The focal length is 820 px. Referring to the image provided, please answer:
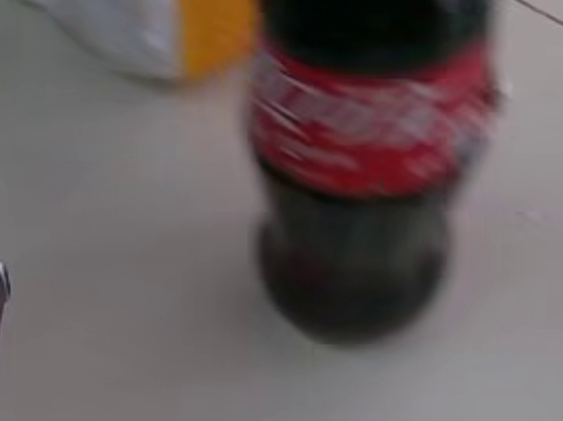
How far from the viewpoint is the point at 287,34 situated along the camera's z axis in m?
0.165

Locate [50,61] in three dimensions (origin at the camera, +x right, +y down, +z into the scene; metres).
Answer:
(-0.092, -0.060, 0.321)

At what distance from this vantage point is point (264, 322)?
0.851 feet

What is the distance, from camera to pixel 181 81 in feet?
1.037

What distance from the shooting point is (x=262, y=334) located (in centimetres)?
25.7

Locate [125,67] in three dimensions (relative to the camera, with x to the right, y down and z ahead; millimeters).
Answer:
(-56, -51, 292)

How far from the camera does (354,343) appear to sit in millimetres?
255

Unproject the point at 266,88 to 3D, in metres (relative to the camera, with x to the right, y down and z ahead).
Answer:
(-0.003, -0.026, 0.177)

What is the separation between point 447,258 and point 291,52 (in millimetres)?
123

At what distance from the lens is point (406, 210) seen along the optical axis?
0.617ft

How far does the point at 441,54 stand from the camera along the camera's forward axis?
16.1 cm

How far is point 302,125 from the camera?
17.4 cm

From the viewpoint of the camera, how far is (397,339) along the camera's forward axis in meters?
0.257
